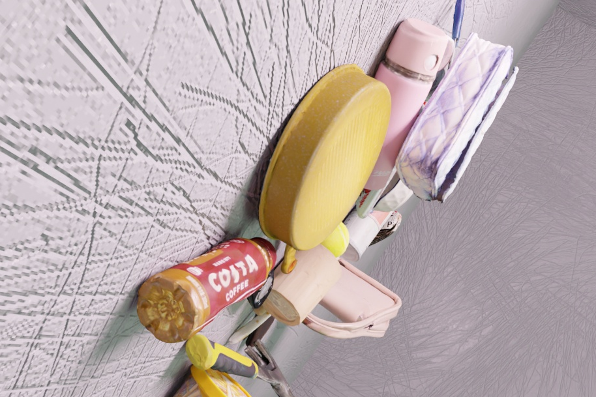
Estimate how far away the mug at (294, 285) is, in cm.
89.7
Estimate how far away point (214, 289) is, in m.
0.513
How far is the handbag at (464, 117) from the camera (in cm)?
74.4
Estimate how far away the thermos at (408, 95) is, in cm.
71.7
